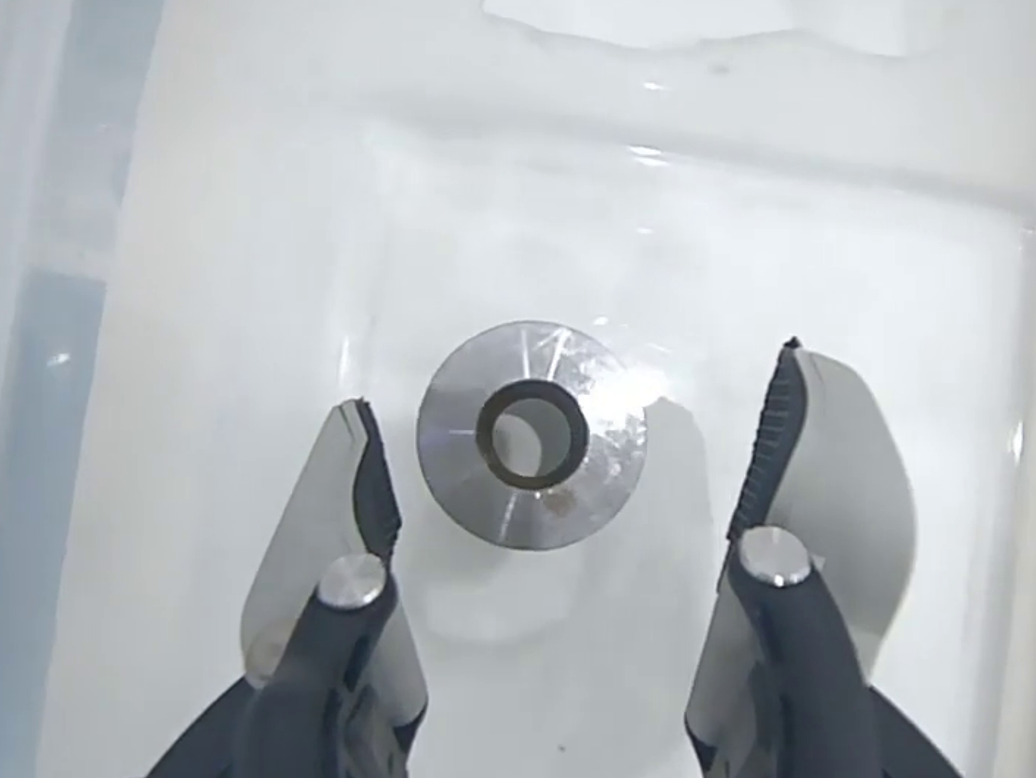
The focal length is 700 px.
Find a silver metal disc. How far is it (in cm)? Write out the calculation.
Location: (534, 458)
Edge pixels: (415, 425), (645, 446)
Span in the image = √((645 - 415)² + (446 - 425)²) = 231 px
True span ≈ 3.8 cm
Distance = focal length · true span / span in the image = 700 · 3.8 / 231 = 11.5 cm
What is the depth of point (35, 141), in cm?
6.9
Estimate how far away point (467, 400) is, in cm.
11.5
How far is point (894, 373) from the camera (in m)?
0.173
